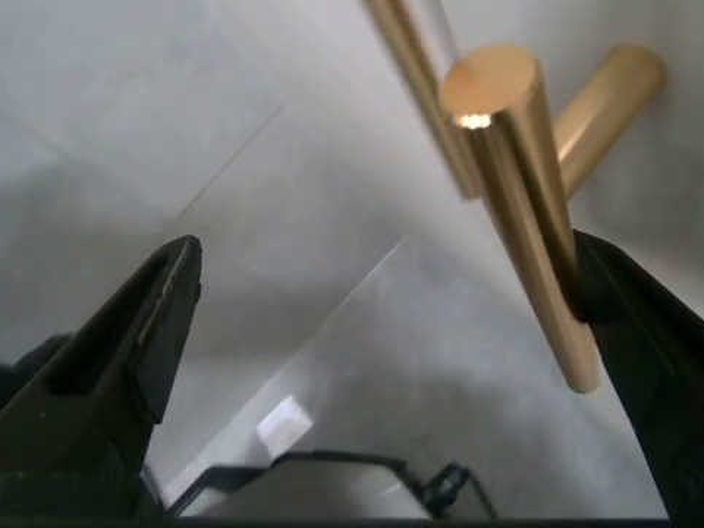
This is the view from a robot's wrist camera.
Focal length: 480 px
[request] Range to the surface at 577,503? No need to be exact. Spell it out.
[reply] fifty-eight centimetres
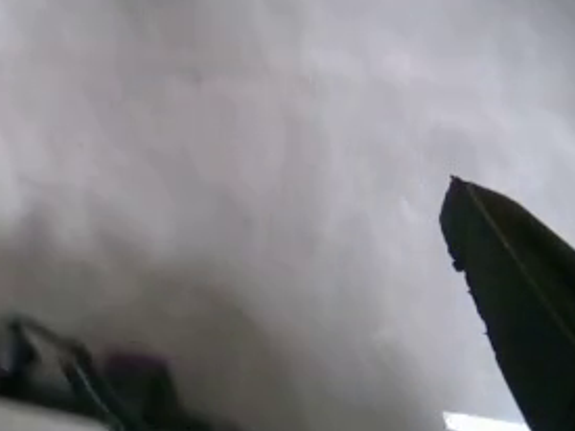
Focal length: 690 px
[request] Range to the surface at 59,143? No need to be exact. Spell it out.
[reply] sixty-seven centimetres
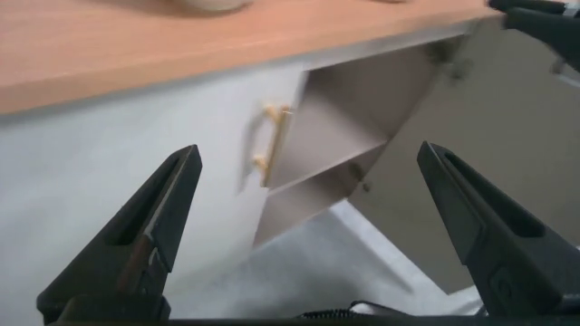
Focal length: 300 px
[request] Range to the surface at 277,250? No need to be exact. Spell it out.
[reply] eighty-eight centimetres
